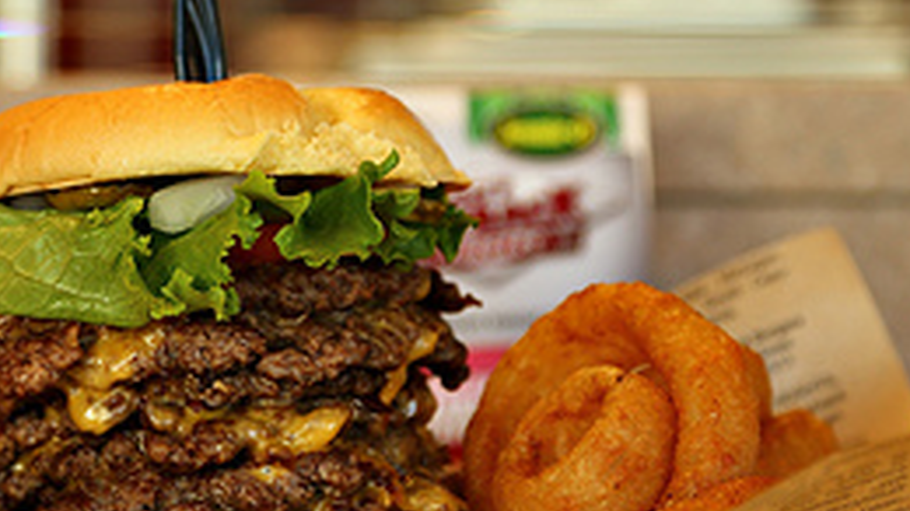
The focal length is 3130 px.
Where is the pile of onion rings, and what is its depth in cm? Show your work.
Position in the image: (624, 428)
Edge pixels: (463, 463), (813, 414)
Size in pixels = √((813 - 463)² + (463 - 414)²) = 353 px
Physical size ≈ 7.9 cm
Depth = focal length × physical size / size in pixels = 3130 × 7.9 / 353 = 70.0 cm
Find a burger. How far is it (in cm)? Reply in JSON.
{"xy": [190, 316], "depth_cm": 69.7}
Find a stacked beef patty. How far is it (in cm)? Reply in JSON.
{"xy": [225, 425], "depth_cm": 69.2}
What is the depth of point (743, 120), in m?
0.915
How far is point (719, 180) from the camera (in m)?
0.915
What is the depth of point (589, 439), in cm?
69.0
